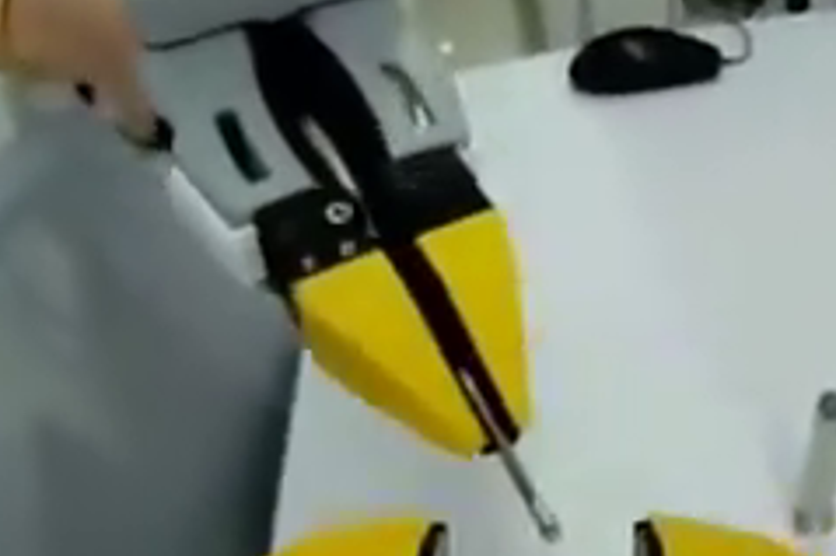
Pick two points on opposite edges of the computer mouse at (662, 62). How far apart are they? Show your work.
Actual size ≈ 10.8 cm
Endpoints: (571, 62), (722, 62)
Size in pixels = 722 - 571 = 151 px
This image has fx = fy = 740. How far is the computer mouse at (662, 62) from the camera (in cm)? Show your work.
Distance from the camera = focal length * actual size / size in pixels = 740 * 10.8 / 151 = 52.9 cm
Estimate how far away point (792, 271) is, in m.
0.339
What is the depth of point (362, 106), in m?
0.182
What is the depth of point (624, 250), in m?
0.374
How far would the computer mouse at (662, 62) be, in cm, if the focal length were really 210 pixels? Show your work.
Distance from the camera = focal length * actual size / size in pixels = 210 * 10.8 / 151 = 15.0 cm
